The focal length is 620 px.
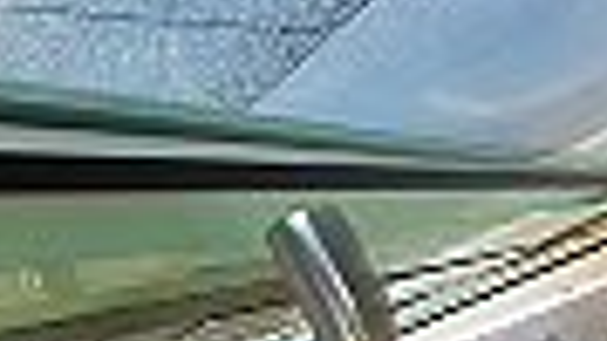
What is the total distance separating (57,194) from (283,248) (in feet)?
0.239

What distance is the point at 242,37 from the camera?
1218 millimetres

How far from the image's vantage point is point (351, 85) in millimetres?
1159

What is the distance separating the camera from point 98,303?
206 mm

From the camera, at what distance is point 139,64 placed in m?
1.366

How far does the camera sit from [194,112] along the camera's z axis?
9.80 inches

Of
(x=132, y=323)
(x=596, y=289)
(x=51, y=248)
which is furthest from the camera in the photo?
(x=596, y=289)

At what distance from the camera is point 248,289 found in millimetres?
281

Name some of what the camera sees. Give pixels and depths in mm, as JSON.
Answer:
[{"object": "door handle", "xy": [344, 323], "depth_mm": 133}]

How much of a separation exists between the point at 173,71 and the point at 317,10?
0.362m

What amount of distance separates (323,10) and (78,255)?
40.22 inches

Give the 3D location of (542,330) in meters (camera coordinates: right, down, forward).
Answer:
(0.414, 0.285, 1.140)

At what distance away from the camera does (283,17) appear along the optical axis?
3.838 ft

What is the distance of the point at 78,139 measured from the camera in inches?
7.22

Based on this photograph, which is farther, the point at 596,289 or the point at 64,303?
the point at 596,289

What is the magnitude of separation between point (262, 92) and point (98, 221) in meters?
1.089

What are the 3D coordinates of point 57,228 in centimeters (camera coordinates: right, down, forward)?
(-6.9, 1.6, 16.6)
